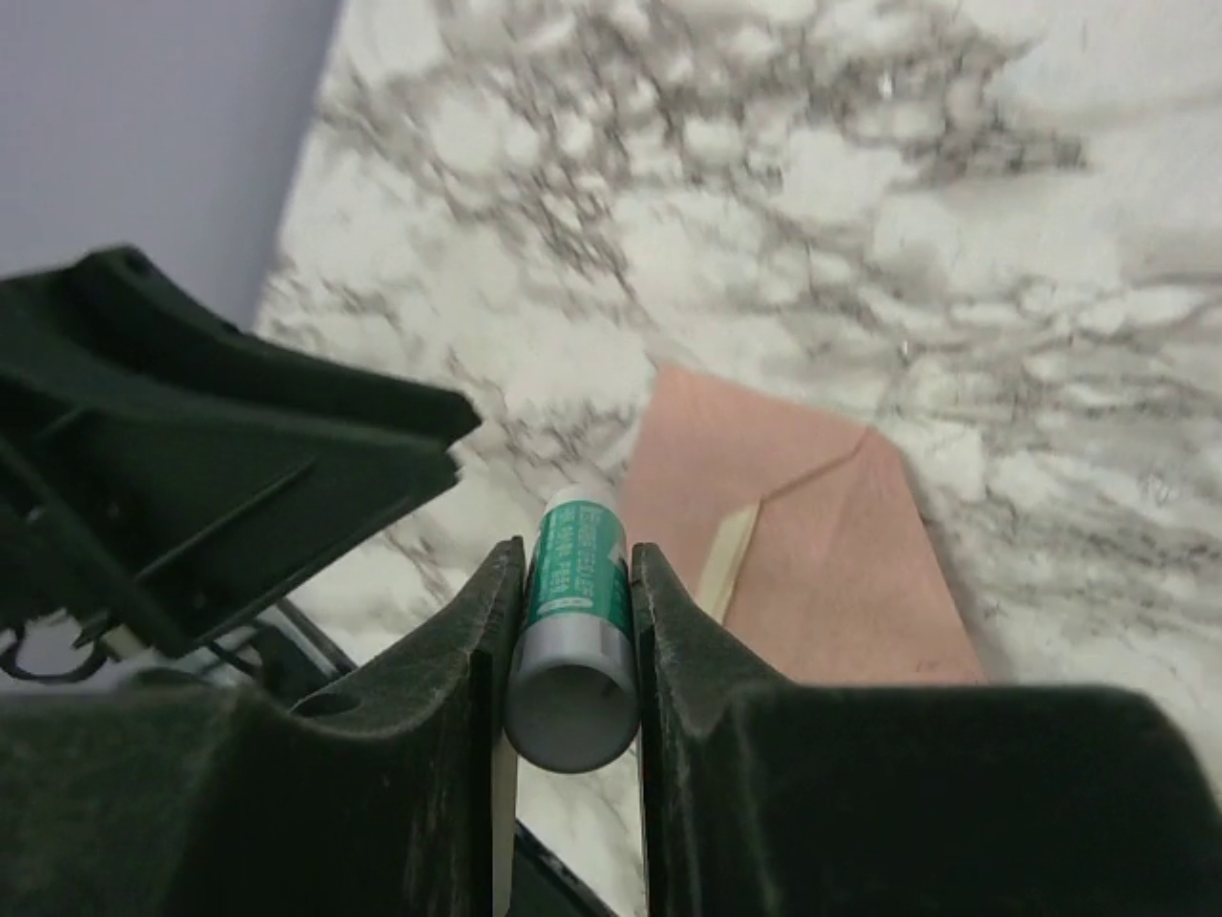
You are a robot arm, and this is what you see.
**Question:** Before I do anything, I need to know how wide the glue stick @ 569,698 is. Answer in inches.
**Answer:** 0.6in.

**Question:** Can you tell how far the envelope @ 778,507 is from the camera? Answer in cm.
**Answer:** 32.8cm.

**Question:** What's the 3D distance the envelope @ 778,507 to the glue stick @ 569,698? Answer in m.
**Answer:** 0.236m.

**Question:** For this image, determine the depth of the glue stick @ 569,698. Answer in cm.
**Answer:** 10.5cm.

